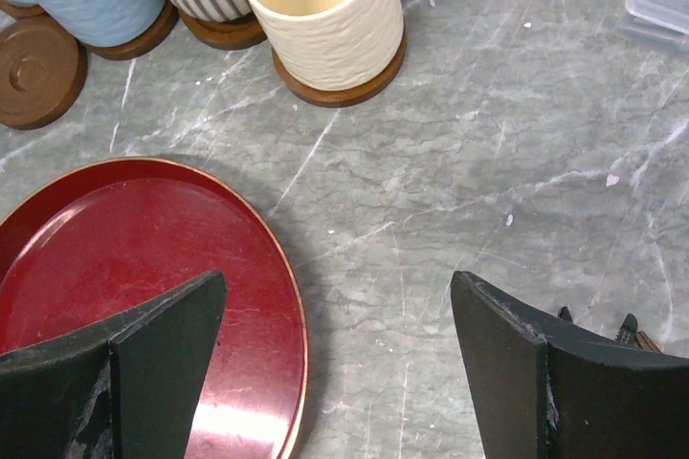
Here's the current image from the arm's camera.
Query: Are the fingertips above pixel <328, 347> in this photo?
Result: yes
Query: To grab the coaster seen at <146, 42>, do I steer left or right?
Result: left
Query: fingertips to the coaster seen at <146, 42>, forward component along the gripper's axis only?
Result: 27.7 centimeters
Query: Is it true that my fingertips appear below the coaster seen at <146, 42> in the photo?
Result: yes
